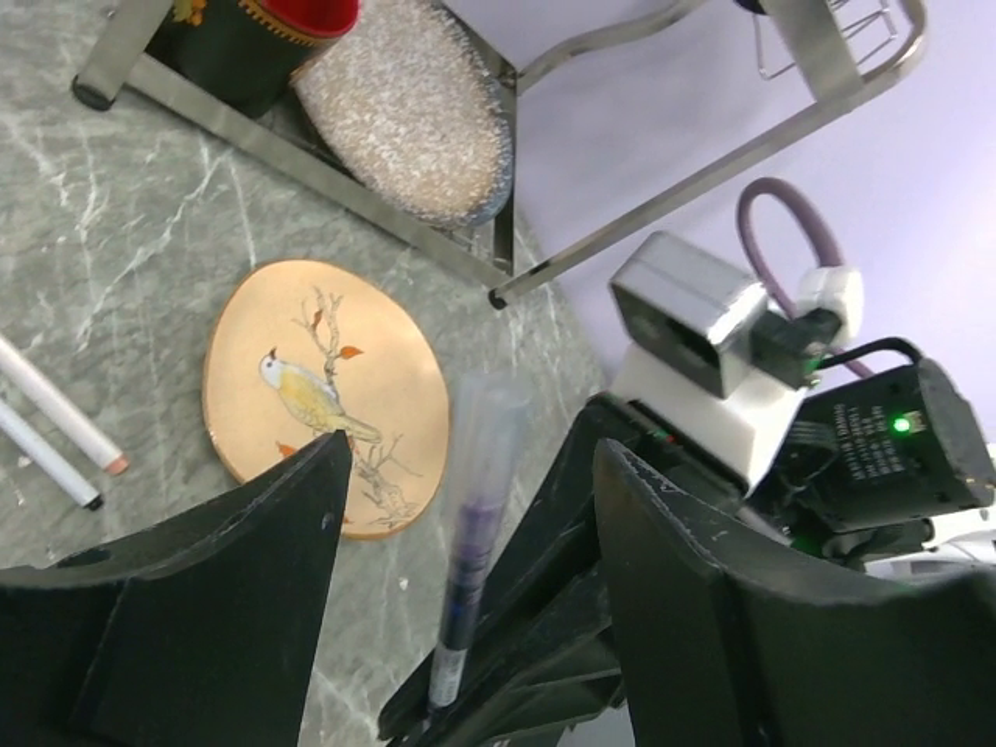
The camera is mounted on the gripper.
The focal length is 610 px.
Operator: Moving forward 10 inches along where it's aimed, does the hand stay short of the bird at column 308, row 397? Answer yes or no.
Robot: no
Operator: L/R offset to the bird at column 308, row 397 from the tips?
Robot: left by 12.6 centimetres
